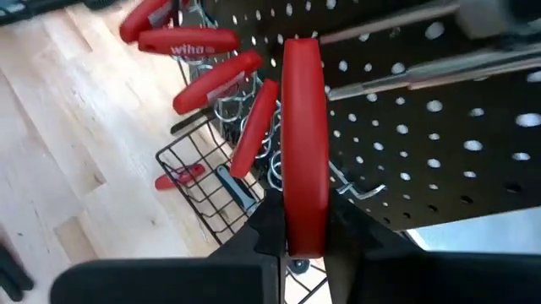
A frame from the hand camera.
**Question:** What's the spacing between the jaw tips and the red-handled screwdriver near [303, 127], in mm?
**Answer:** Around 34 millimeters

